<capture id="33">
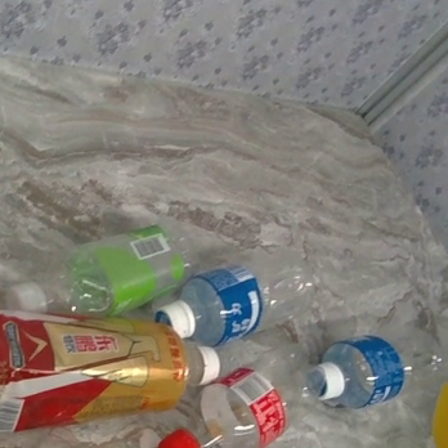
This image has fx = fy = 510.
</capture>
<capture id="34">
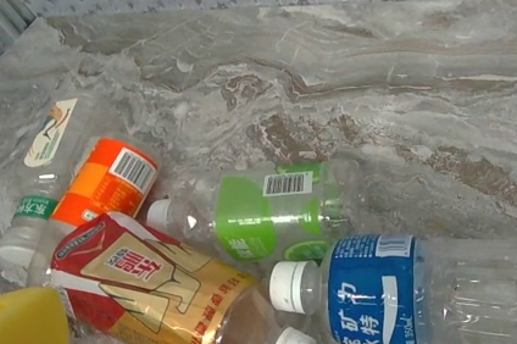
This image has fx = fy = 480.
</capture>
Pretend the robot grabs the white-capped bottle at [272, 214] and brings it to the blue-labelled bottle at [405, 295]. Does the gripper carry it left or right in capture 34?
right
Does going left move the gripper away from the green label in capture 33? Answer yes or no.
no
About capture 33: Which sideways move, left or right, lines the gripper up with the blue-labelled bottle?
right
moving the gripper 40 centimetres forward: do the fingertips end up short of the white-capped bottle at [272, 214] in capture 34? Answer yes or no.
no
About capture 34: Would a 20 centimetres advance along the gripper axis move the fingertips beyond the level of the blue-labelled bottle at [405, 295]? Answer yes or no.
yes
